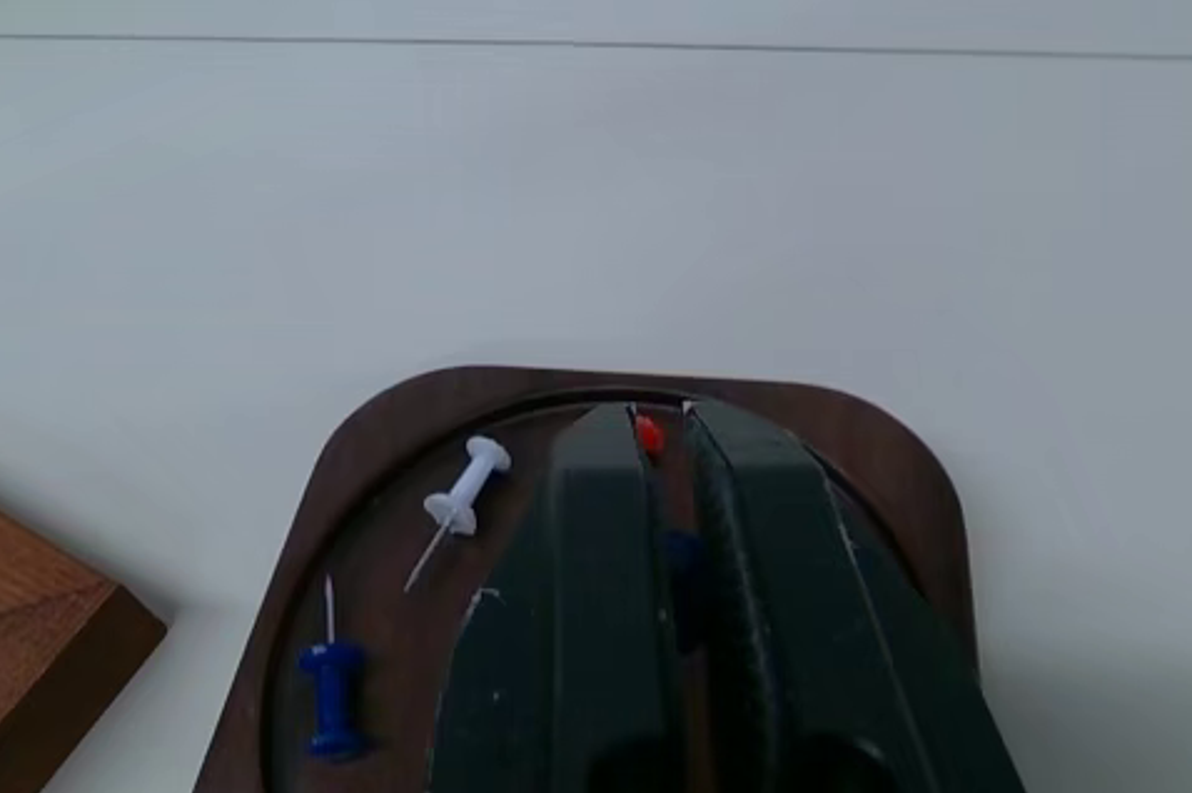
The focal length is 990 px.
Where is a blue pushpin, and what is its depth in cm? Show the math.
Position in the image: (332, 662)
Opposite edges: (329, 579), (334, 759)
Size in pixels = sqrt((334 - 329)^2 + (759 - 579)^2) = 180 px
True size ≈ 2.4 cm
Depth = focal length * true size / size in pixels = 990 * 2.4 / 180 = 13.2 cm
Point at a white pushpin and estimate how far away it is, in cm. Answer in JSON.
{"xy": [450, 509], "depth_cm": 13.9}
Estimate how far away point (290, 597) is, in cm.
13.3
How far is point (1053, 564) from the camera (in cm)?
13.0
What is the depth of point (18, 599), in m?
0.133
